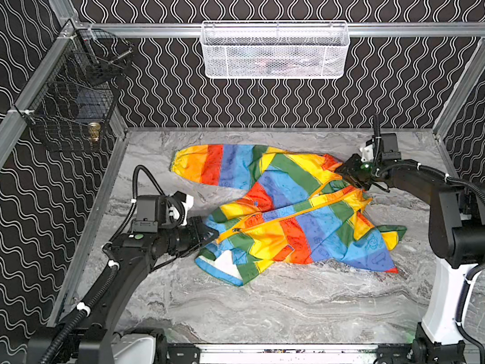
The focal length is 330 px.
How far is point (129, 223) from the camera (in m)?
0.675
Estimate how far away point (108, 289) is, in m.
0.495
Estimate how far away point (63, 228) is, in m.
0.917
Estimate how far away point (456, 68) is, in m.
1.066
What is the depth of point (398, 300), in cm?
84.6
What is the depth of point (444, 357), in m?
0.655
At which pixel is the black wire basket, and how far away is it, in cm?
(71, 110), 95.5 cm
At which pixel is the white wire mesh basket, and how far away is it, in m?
(313, 55), 0.964 m
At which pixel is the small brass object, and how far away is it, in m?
(94, 126), 0.823 m
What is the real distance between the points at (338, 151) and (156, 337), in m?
0.792
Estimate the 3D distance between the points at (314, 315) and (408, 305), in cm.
24.0
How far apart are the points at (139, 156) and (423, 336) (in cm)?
95.9
